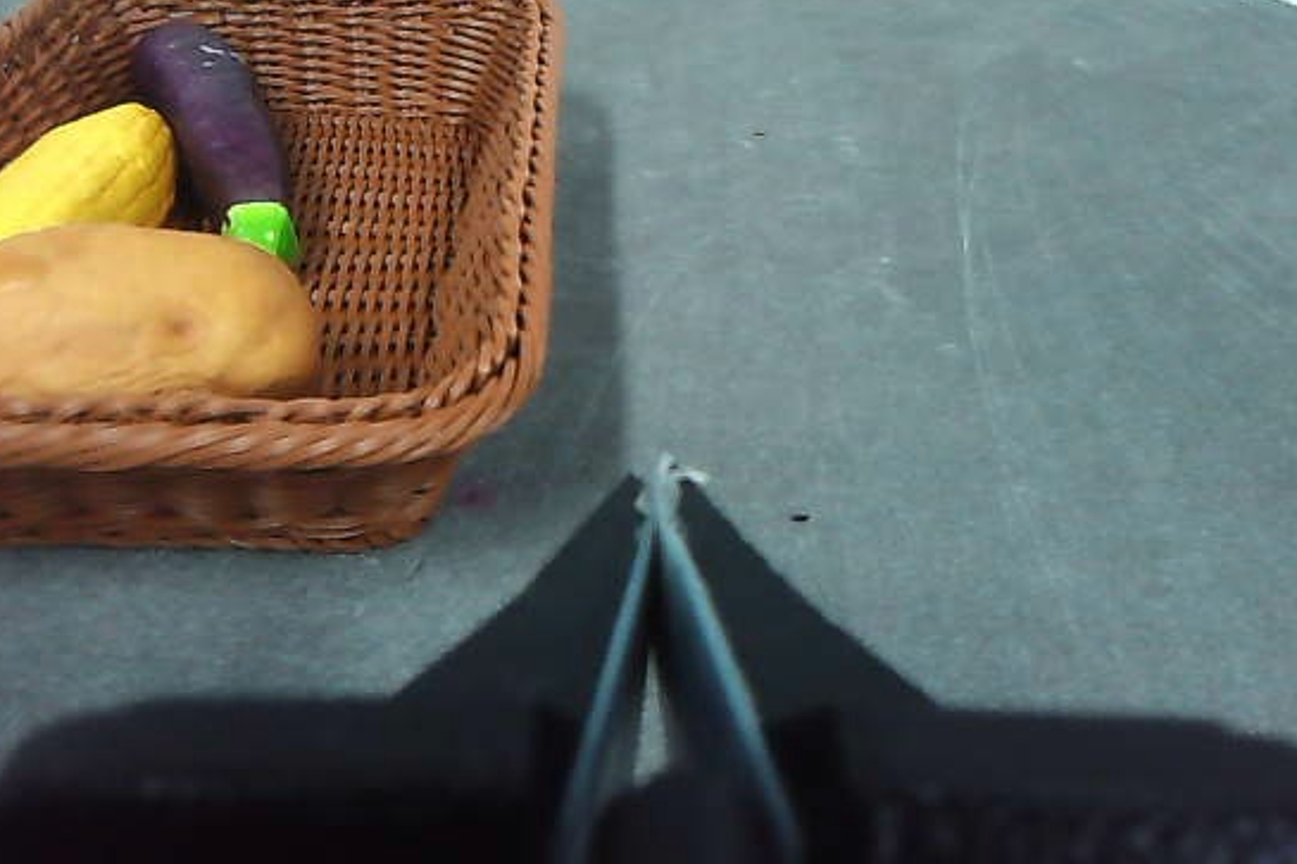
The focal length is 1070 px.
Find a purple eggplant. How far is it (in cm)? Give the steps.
Pixel: (217, 127)
Edge pixels: (185, 168), (270, 120)
Size in the image = √((270 - 185)² + (168 - 120)²) = 98 px
Physical size ≈ 3.1 cm
Distance from the camera = focal length · physical size / size in the image = 1070 · 3.1 / 98 = 33.8 cm
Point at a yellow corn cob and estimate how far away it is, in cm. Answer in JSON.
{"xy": [51, 191], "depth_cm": 29.9}
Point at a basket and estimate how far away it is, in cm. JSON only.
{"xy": [448, 201], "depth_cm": 40.0}
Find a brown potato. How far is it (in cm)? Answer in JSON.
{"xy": [108, 320], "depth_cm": 23.7}
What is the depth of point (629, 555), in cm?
10.2
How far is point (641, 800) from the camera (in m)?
0.107
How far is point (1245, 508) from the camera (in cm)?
31.1
